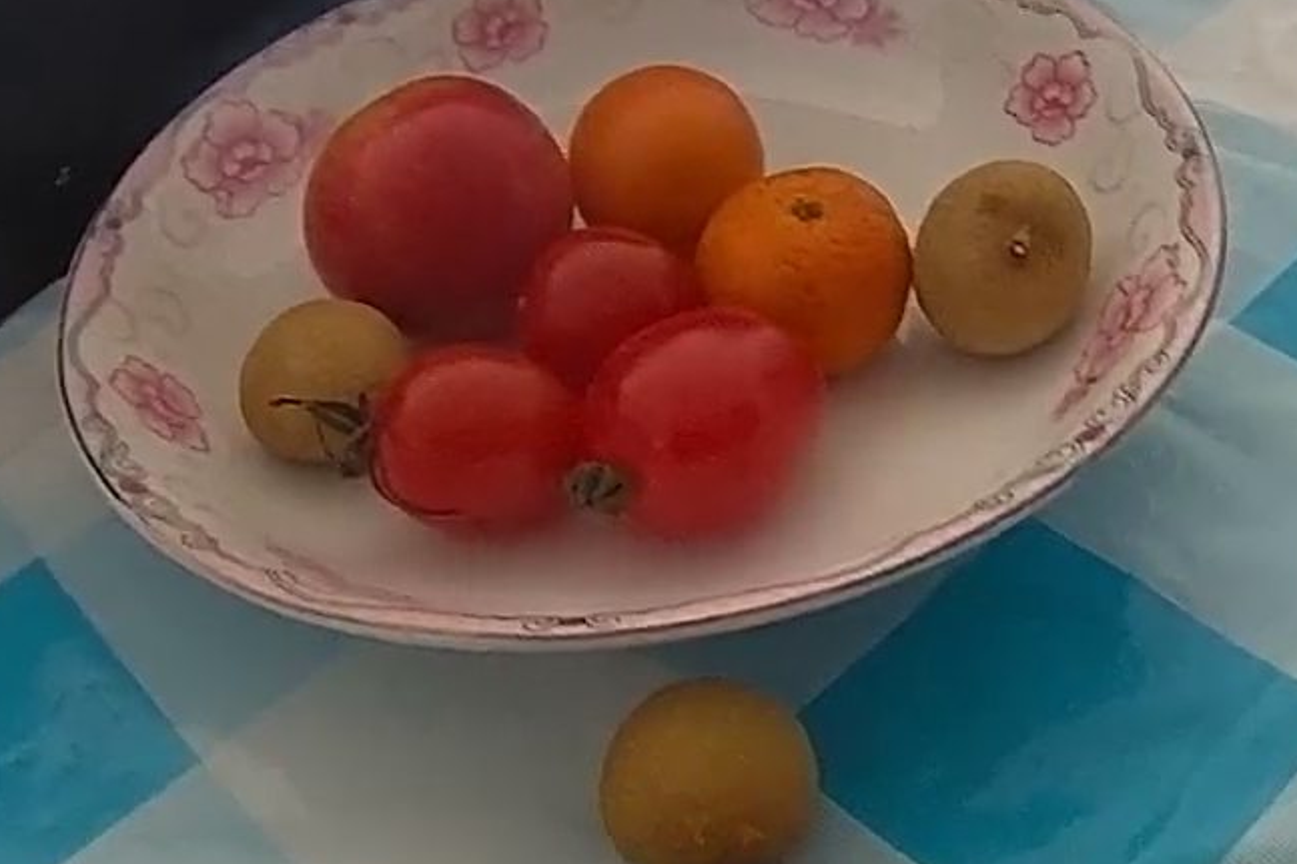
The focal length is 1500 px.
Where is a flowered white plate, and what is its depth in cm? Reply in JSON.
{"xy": [891, 57], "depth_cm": 27.0}
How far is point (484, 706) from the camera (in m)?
0.202
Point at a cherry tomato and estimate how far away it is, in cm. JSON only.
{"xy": [478, 438], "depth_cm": 19.5}
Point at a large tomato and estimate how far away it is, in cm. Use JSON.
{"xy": [444, 185], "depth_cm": 21.5}
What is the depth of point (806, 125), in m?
0.269
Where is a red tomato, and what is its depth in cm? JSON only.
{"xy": [700, 411], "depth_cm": 19.3}
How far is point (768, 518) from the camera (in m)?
0.206
